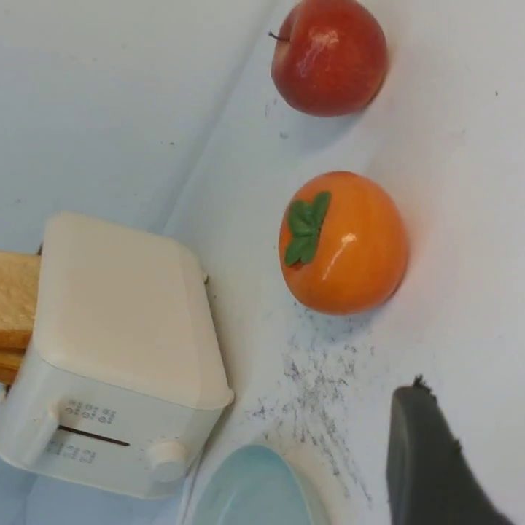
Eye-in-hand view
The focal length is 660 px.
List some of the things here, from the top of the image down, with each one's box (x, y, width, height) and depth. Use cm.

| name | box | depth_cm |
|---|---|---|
| red apple | [271, 0, 117, 117] | 43.6 |
| orange persimmon | [279, 171, 130, 144] | 35.9 |
| light blue bowl | [191, 444, 138, 81] | 46.2 |

